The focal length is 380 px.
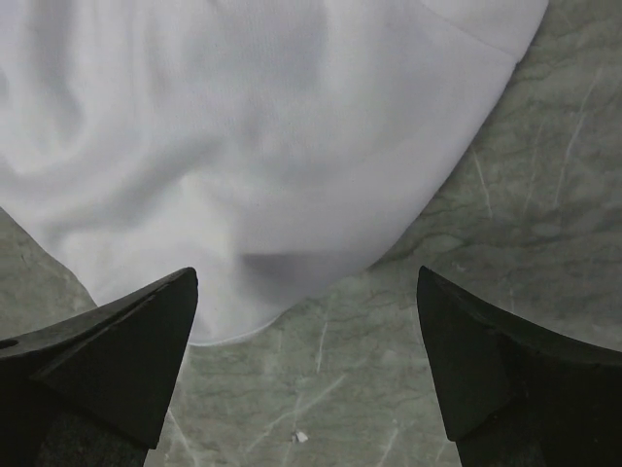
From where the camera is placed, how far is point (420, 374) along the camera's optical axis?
0.19 metres

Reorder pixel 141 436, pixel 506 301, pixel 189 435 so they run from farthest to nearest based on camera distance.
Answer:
pixel 189 435 → pixel 506 301 → pixel 141 436

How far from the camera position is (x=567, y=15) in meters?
0.13

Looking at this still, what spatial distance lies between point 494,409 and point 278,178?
0.12 m

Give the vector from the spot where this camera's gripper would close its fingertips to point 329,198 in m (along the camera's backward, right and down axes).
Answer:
(-0.022, 0.010, -0.033)

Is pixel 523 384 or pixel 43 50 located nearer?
pixel 523 384

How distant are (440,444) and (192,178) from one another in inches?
7.09

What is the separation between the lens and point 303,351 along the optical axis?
0.660ft

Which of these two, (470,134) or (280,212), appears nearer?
(470,134)

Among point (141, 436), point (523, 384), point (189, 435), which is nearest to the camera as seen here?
point (523, 384)

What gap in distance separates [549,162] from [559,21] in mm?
48

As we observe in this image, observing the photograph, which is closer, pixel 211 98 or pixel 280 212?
pixel 211 98

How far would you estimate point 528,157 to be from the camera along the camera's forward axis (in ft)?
0.47

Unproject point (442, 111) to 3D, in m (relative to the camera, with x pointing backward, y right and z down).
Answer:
(-0.147, 0.048, -0.047)

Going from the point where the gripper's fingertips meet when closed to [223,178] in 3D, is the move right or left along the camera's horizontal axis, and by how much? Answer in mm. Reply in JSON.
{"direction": "left", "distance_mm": 37}

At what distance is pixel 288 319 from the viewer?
0.651 ft

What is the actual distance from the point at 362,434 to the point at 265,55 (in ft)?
0.63

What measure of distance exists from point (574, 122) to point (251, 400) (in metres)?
0.21

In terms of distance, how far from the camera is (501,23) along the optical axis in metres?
0.13

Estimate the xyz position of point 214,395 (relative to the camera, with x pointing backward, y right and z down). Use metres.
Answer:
(-0.230, -0.063, 0.099)

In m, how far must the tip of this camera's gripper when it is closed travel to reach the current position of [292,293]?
0.04

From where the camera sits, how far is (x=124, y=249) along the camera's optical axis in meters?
0.20

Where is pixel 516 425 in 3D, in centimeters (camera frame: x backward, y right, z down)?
(-7.4, 3.9, 3.8)

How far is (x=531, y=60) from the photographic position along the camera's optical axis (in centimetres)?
13.5

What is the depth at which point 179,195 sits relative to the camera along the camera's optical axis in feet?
0.59

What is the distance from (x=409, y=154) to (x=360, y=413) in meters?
0.14

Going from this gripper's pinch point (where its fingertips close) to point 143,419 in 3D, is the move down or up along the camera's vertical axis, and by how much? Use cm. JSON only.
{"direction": "down", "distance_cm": 3.4}
